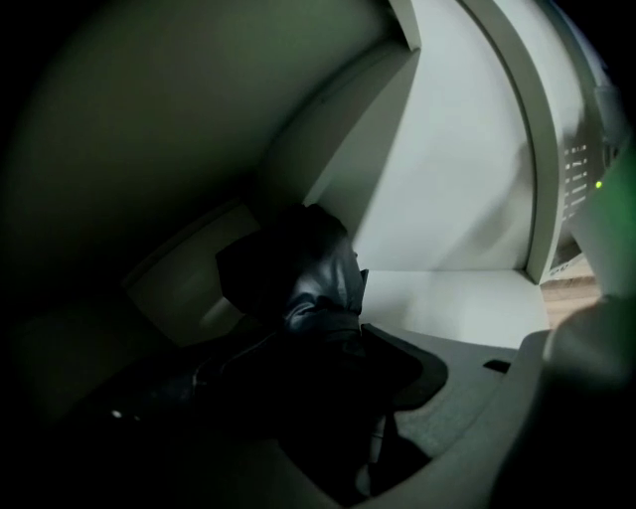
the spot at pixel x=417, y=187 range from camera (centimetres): 10.3
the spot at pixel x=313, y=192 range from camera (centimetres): 17.1
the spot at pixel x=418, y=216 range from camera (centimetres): 11.8
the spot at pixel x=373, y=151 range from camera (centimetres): 10.6
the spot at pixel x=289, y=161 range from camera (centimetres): 16.2
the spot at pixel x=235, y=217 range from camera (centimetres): 28.4
